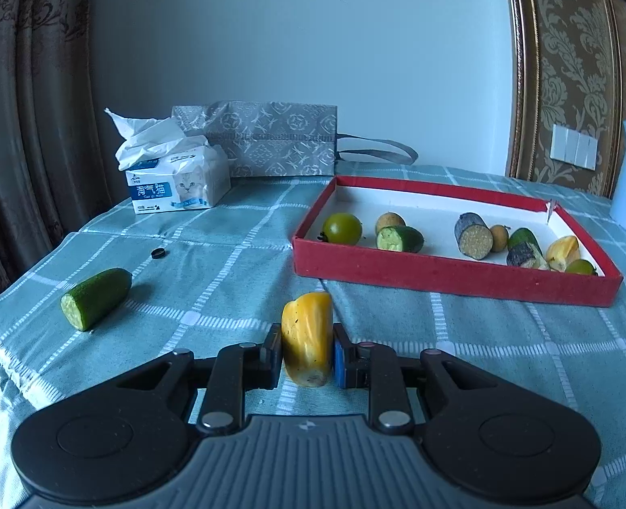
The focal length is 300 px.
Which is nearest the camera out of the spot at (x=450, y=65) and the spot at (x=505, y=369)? the spot at (x=505, y=369)
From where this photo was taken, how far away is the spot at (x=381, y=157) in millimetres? ~567 mm
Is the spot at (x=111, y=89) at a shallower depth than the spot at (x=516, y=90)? no
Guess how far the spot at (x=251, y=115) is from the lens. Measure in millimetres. ~450 mm
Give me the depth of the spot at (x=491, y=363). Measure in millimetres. ~161 mm
